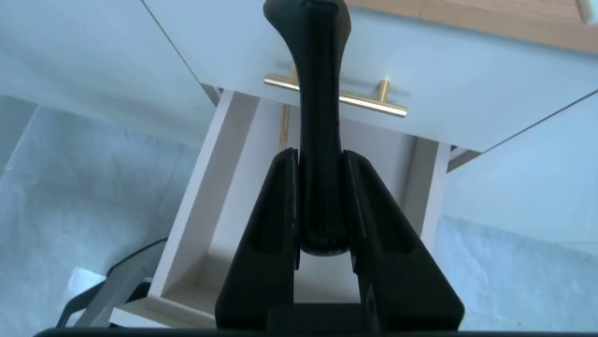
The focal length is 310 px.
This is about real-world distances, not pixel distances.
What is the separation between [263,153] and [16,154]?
971 millimetres

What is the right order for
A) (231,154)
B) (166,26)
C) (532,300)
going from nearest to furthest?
1. (166,26)
2. (231,154)
3. (532,300)

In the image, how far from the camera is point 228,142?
48.3 cm

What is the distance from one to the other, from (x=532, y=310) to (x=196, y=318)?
2.820 feet

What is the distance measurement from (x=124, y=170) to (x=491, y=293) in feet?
3.68

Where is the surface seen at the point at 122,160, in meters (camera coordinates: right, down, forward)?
(-0.554, -0.023, 0.973)

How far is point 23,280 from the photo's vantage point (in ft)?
3.06

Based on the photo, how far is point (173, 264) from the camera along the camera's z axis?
0.41m

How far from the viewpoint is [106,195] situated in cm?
95.9

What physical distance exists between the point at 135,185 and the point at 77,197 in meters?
0.20

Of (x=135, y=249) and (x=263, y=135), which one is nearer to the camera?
(x=263, y=135)

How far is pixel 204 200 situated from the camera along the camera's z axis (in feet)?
1.49

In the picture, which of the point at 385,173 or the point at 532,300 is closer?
the point at 385,173

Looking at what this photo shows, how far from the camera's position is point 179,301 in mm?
412

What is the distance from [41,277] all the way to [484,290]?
128.4cm

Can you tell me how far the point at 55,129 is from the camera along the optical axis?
101.3 cm

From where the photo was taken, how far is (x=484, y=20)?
177 mm

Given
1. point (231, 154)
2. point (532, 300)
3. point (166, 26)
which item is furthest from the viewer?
point (532, 300)

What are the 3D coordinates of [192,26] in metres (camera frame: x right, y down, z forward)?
(-0.102, -0.138, 0.300)

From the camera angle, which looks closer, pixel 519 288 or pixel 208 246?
pixel 208 246

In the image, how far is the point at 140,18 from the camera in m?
0.31

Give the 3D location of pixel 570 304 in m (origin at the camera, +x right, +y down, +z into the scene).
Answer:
(0.709, 0.355, 0.790)

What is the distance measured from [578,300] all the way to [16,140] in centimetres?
170.3
